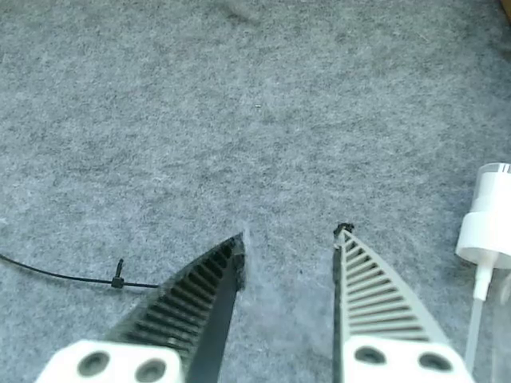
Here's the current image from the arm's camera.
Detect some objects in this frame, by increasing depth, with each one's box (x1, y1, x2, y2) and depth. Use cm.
1. white pump dispenser: [456, 163, 511, 371]; 14.3 cm
2. black zip tie: [0, 254, 159, 289]; 17.4 cm

